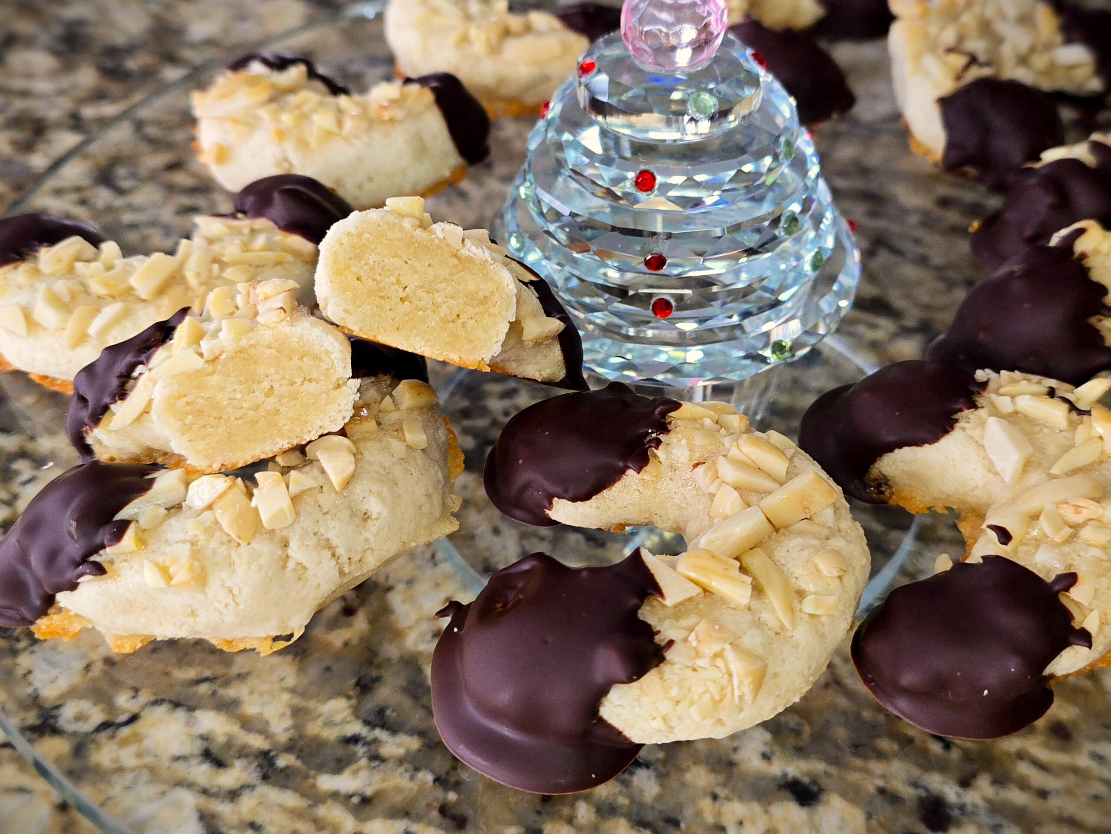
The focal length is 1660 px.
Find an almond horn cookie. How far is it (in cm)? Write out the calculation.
Pixel: (233, 533)
Opposite edges: (0, 603), (460, 463)
Span in pixels = √((460 - 0)² + (603 - 463)²) = 481 px
Actual span ≈ 7.6 cm
Depth = focal length · actual span / span in pixels = 1660 · 7.6 / 481 = 26.2 cm
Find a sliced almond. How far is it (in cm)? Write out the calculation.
Pixel: (771, 584)
Opposite edges: (751, 549), (793, 627)
Span in pixels = √((793 - 751)² + (627 - 549)²) = 89 px
Actual span ≈ 1.4 cm
Depth = focal length · actual span / span in pixels = 1660 · 1.4 / 89 = 26.1 cm
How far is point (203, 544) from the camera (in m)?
0.26
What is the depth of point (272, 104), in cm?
34.9
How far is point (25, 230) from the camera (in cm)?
31.2
